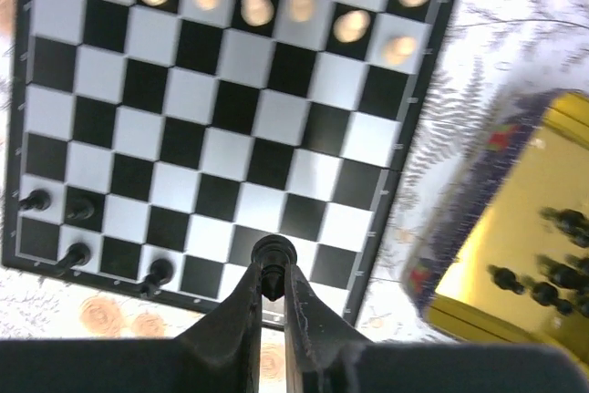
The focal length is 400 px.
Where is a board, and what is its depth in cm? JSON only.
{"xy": [204, 123], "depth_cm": 27.2}
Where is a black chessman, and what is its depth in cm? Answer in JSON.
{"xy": [36, 201], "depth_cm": 28.1}
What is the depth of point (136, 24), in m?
0.256
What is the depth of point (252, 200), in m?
0.284
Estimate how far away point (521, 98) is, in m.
0.259
